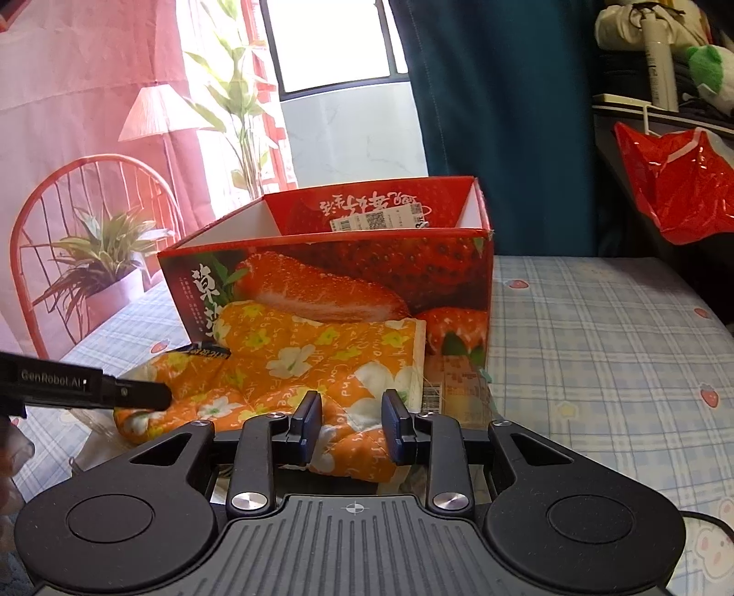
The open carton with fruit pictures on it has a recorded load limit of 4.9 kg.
How far away from the viewer does the box at [367, 275] sit? (in m) Just the number.

0.244

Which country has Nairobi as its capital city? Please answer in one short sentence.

Nairobi is the capital city of Kenya.

Determine the distance from the spot at pixel [278, 144] to the box at [367, 275]. (in m) Just the number.

0.933

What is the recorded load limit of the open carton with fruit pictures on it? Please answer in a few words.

4.9 kg

I'd like to know which is nearer the camera: the spot at pixel [278, 144] or the spot at pixel [248, 352].

spot at pixel [248, 352]

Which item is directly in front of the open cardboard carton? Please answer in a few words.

A floral-patterned package

Give me the difference in range between the spot at pixel [623, 188] and the spot at pixel [231, 307], the first being farther. (in m) Just the number.

0.110

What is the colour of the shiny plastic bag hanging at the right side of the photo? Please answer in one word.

Red

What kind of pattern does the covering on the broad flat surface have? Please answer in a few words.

A checked pattern

